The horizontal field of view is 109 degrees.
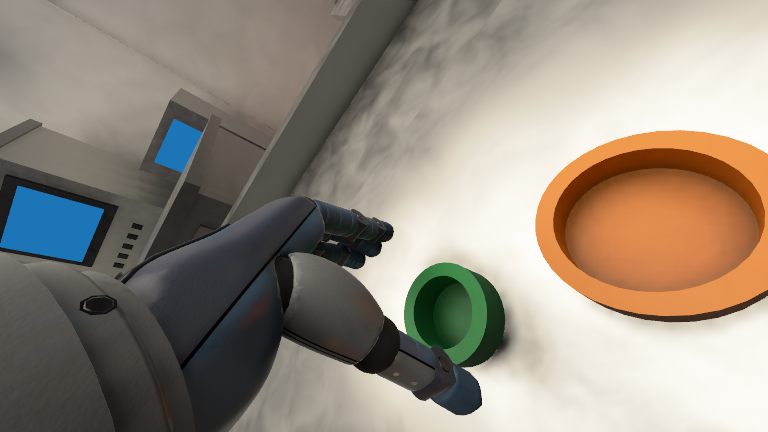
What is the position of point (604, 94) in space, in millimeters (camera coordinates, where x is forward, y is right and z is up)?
(153, 123, 68)

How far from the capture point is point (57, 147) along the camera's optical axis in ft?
7.277

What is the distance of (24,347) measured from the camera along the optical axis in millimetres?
31

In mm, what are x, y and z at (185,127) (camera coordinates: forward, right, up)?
(2318, -1674, 746)

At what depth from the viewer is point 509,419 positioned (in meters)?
0.131

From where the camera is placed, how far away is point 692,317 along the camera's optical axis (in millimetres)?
94

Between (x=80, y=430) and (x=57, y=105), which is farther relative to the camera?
(x=57, y=105)

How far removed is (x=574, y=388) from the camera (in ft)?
0.388

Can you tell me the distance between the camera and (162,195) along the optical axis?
2.530 m

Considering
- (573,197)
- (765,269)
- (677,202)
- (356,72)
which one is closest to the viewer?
(765,269)

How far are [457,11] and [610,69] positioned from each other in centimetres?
30.1

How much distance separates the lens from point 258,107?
9.794 feet

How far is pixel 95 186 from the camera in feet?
7.077

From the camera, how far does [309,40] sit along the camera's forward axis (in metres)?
2.808

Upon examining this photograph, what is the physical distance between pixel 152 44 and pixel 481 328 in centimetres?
346.6

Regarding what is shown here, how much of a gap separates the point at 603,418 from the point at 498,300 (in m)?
0.059

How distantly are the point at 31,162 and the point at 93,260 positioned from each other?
0.893 meters

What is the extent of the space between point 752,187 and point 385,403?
20.5cm

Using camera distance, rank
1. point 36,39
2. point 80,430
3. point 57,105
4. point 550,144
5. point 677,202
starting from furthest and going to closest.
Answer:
point 57,105, point 36,39, point 550,144, point 677,202, point 80,430

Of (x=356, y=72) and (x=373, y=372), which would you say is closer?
(x=373, y=372)

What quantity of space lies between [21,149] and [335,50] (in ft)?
9.801

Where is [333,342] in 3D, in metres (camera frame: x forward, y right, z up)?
(0.079, -0.015, -0.036)

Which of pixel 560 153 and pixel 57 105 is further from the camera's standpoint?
pixel 57 105
